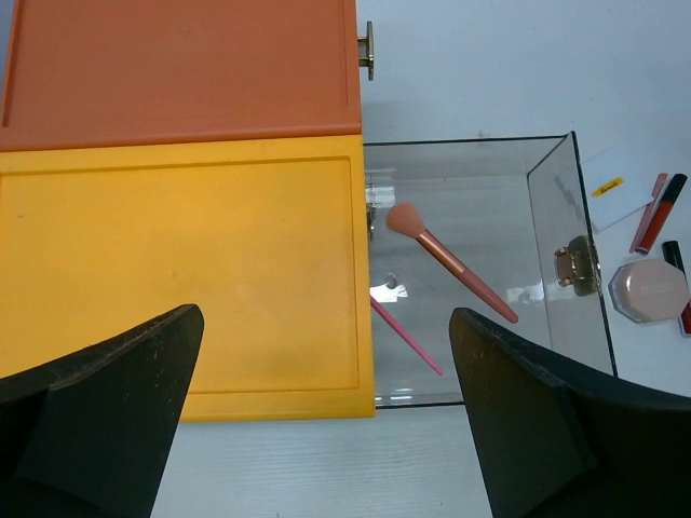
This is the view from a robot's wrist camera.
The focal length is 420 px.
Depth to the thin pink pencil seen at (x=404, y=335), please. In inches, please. 17.9
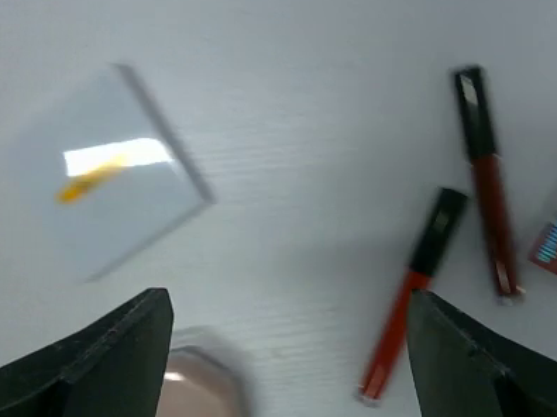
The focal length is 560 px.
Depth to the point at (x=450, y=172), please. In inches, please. 9.6
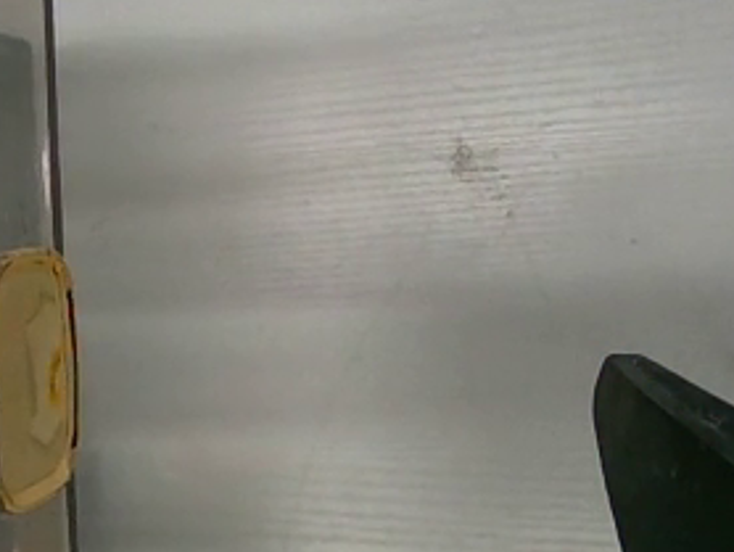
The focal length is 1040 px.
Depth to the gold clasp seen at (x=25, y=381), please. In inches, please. 5.9
